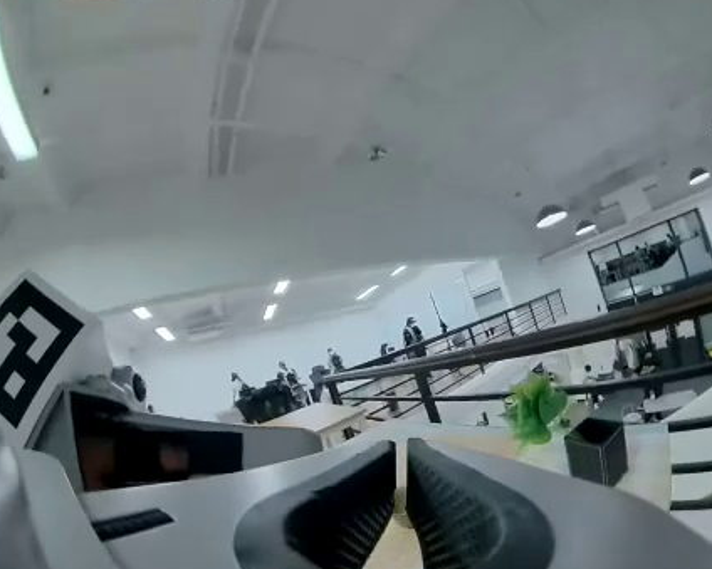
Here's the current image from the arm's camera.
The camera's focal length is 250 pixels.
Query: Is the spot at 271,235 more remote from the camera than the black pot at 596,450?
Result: Yes.
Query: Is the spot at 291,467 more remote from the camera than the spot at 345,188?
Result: No.
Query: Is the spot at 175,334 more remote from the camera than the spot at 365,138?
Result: Yes.
